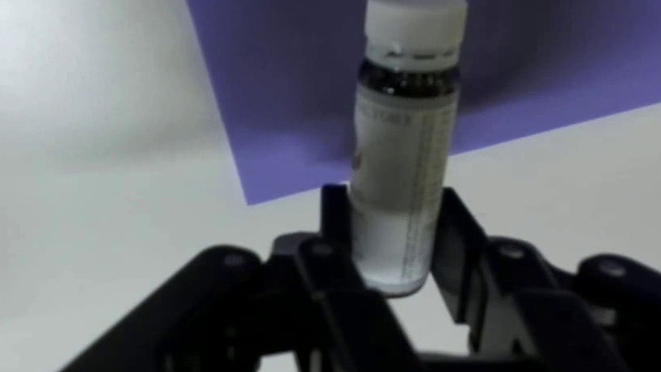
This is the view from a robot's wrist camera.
Estimate the distance between the camera and the point at (18, 158).
A. 18.4 cm
B. 9.3 cm
A.
Along the viewing direction, how far away is the white-labelled bottle seen at (408, 131)?
A. 14.4 cm
B. 7.6 cm
A.
For this image, determine the depth of the point at (145, 39).
A. 17.2 cm
B. 27.4 cm
A.
Say the depth of the point at (72, 157).
A. 10.8 cm
B. 56.7 cm
C. 18.8 cm
D. 32.7 cm
C.
How far from the camera would you say the point at (488, 209) is?
A. 24.6 cm
B. 37.9 cm
C. 58.4 cm
A.
how far away is the point at (80, 280) from the camera in this shot
A. 10.2 cm
B. 21.7 cm
C. 4.8 cm
B.
Estimate depth: the point at (531, 337).
A. 6.3 cm
B. 23.5 cm
C. 9.7 cm
D. 15.1 cm
C.
